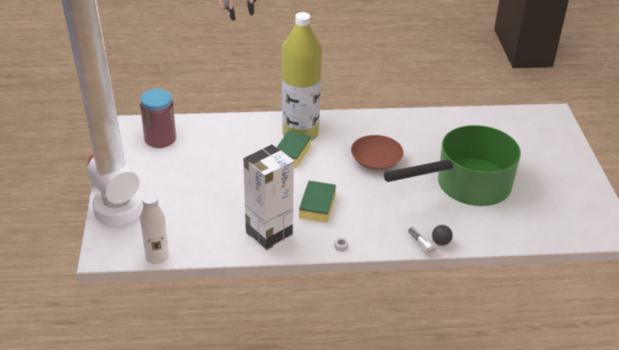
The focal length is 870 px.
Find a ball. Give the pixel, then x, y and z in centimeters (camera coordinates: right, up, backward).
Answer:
[441,235], at (26.7, -12.1, -175.0)

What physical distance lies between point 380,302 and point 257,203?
1.245m

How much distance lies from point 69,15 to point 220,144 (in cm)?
59.7

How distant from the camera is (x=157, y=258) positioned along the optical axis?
5.606ft

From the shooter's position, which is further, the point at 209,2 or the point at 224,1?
the point at 209,2

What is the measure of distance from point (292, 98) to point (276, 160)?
33.2cm

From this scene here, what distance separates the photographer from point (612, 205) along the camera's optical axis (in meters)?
1.886

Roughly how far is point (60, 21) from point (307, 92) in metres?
2.618

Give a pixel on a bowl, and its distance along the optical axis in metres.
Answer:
(377, 152), 2.008 metres

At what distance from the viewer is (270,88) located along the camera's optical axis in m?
3.797

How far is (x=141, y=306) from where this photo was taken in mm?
2806

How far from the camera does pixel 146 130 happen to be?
1.978 meters

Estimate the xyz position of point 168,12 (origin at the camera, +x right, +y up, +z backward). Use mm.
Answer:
(-694, 802, -4295)

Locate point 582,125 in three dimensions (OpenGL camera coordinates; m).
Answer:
(1.141, 0.209, -3.639)

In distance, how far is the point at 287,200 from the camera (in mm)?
1714

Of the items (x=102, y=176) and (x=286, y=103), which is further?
(x=286, y=103)

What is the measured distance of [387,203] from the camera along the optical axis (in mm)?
1876

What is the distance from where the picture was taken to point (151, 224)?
1651mm

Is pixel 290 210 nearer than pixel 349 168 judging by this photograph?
Yes
